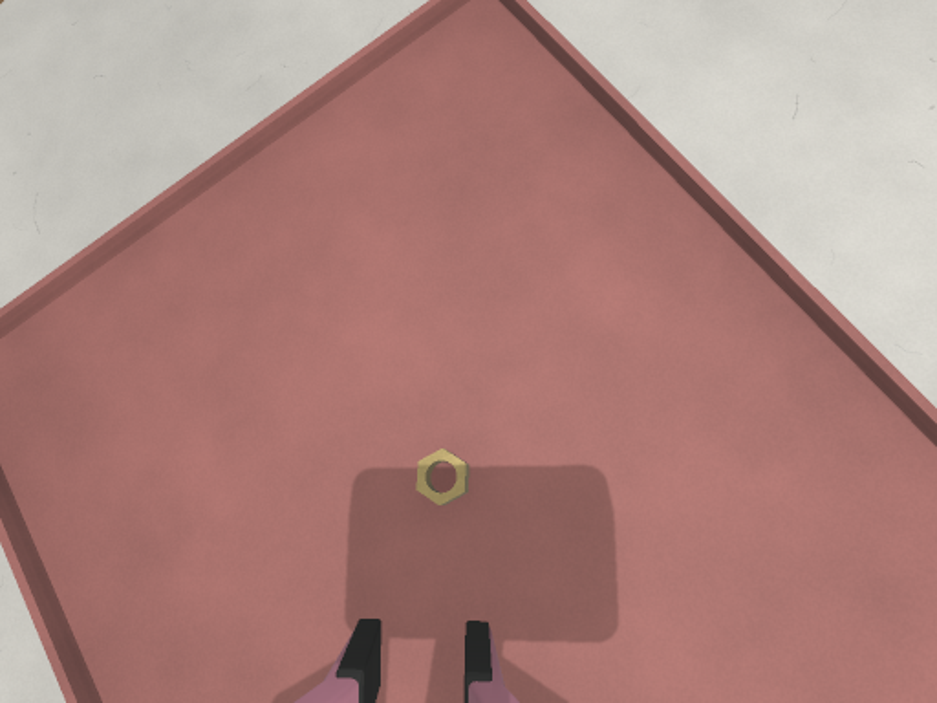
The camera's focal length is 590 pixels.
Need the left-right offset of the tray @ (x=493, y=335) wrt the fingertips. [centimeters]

1.7 centimeters to the right.

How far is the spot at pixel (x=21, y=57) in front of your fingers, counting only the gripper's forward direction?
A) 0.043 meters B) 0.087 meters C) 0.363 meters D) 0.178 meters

B)

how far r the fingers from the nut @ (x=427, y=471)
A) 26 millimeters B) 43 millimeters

B)

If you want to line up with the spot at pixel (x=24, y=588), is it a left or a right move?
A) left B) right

A)

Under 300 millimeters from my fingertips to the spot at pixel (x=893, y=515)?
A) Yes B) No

A)

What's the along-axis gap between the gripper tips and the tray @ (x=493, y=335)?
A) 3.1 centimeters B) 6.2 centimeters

A)

